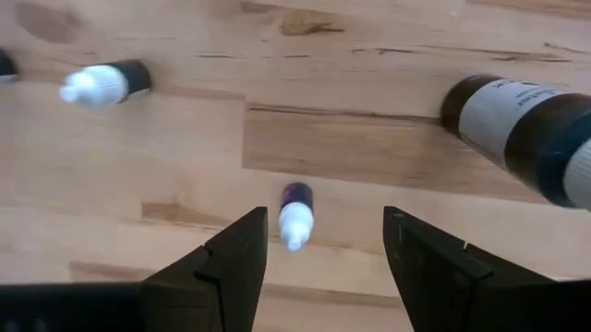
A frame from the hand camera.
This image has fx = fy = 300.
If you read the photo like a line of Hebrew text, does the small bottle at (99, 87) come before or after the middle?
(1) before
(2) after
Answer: 2
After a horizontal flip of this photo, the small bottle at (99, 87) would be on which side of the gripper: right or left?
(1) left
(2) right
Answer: 2
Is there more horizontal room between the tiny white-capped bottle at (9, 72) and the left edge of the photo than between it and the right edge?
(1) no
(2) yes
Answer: 1
